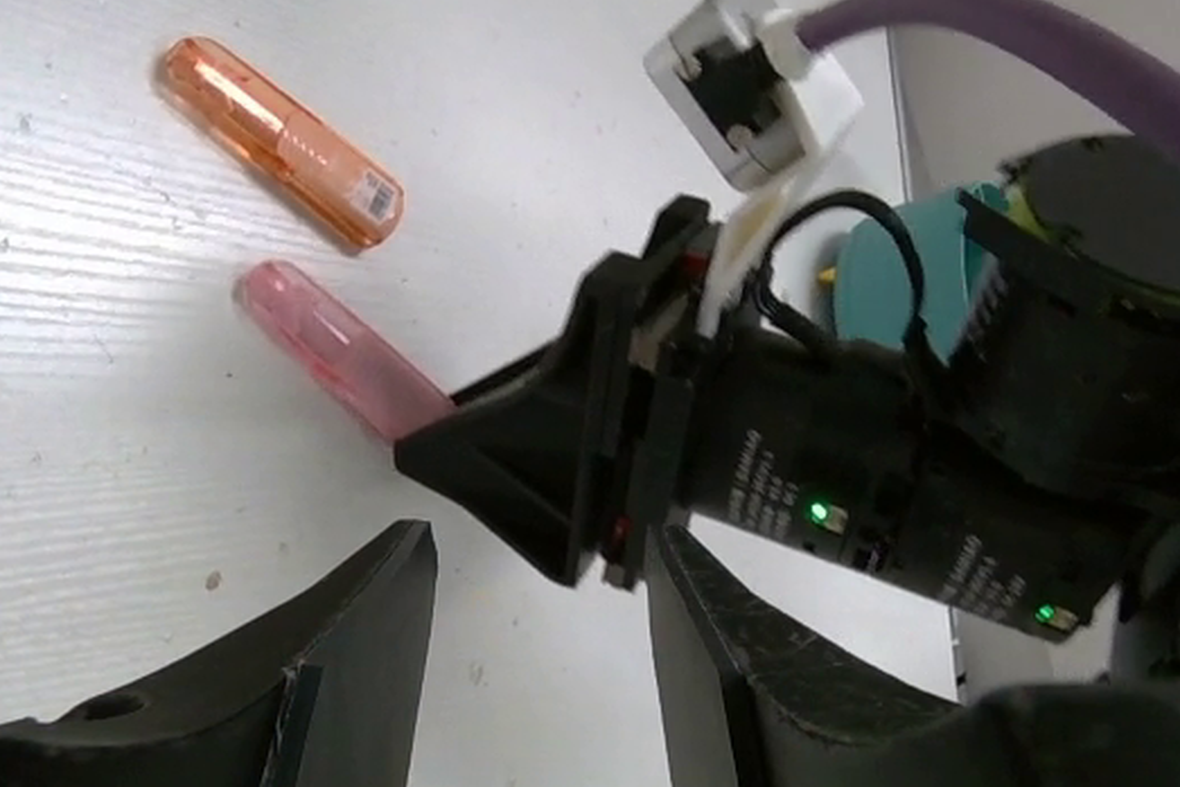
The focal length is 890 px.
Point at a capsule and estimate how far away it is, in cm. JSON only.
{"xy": [229, 95], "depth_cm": 26.9}
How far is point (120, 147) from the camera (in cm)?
25.2
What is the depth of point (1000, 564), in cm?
20.8
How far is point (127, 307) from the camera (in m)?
0.249
